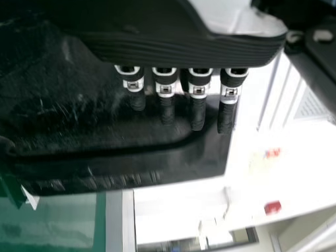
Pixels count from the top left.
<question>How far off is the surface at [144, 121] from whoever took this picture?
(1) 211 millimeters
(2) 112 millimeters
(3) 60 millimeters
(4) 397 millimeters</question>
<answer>1</answer>
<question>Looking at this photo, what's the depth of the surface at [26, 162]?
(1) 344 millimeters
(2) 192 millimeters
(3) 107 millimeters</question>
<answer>2</answer>
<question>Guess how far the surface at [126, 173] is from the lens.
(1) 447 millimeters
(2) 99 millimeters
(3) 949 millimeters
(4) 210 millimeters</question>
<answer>4</answer>
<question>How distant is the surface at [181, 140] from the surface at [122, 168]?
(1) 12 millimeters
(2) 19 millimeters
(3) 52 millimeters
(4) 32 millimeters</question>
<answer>3</answer>
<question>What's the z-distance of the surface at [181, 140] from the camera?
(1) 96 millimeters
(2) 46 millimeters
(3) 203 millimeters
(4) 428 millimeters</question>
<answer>3</answer>
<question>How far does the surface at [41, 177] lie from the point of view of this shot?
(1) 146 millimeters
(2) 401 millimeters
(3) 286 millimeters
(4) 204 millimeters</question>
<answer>4</answer>
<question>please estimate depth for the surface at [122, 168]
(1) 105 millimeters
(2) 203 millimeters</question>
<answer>2</answer>
